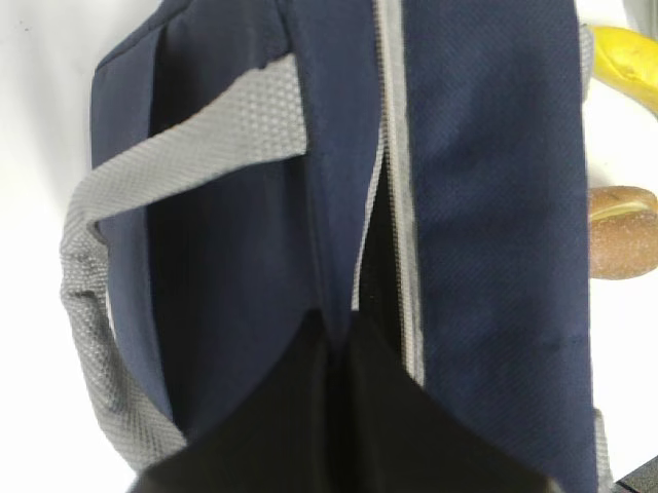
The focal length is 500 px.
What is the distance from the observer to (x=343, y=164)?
10.6 cm

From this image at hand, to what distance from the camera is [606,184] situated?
0.374 m

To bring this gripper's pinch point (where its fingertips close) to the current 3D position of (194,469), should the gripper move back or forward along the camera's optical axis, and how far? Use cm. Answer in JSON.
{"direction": "back", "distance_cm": 6.2}

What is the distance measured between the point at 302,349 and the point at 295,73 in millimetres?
54

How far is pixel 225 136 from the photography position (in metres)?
0.105

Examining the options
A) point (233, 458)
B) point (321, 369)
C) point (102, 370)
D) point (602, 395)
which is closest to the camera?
point (233, 458)

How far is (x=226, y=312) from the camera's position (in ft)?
0.453

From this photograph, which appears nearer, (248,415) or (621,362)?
(248,415)

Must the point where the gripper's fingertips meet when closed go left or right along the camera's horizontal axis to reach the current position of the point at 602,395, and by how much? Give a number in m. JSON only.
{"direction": "right", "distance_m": 0.209}

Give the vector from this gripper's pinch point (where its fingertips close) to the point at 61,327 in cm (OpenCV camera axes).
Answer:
(-16.2, 2.7, 18.5)

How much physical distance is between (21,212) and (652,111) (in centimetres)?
42.6

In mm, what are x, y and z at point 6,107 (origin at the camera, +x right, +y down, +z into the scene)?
(-182, -69, 289)

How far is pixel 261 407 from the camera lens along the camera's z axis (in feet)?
0.255

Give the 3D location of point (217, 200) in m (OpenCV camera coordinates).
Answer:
(-0.030, -0.008, 0.138)

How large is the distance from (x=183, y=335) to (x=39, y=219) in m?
0.201

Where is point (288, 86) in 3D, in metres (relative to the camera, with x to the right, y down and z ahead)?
(-0.008, -0.028, 0.101)

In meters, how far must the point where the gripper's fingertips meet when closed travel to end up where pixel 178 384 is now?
0.052

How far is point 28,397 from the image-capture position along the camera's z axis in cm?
30.5

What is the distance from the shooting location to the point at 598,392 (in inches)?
15.49

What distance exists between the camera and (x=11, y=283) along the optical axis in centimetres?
29.8

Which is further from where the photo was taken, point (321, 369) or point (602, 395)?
point (602, 395)

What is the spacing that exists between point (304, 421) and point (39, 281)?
0.282 meters

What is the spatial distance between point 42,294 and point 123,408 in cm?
20.6

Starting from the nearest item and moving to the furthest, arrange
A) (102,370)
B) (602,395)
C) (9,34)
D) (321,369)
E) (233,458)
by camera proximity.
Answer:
(233,458) → (321,369) → (102,370) → (9,34) → (602,395)

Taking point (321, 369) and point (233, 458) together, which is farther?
point (321, 369)

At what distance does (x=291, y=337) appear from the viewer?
0.124 m

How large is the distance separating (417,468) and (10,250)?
1.003 ft
